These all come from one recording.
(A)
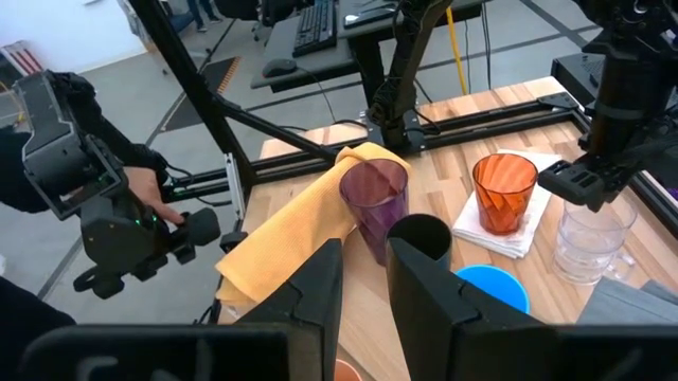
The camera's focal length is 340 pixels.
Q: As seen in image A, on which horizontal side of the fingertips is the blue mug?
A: right
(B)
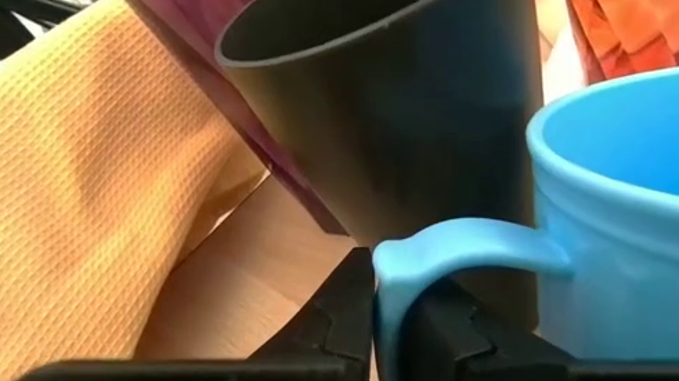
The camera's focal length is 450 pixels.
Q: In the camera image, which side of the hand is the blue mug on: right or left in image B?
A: right
